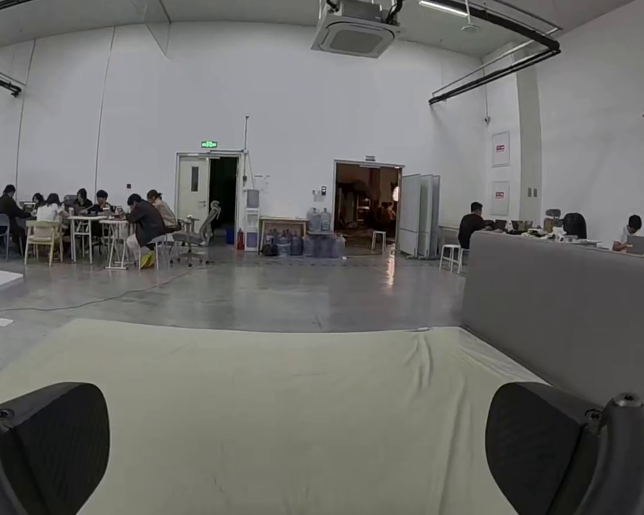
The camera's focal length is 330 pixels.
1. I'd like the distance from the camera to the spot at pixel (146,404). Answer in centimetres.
Roughly 86.8 cm from the viewpoint.
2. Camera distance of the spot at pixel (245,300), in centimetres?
Close to 379.9 cm.
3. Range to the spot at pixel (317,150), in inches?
Maybe 281.2 in.
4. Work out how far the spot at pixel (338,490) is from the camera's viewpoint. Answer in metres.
The camera is 0.644 m from the spot at pixel (338,490).
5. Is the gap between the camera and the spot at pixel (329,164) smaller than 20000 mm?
Yes
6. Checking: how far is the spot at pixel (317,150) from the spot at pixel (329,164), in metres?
Straight line: 0.429 m.
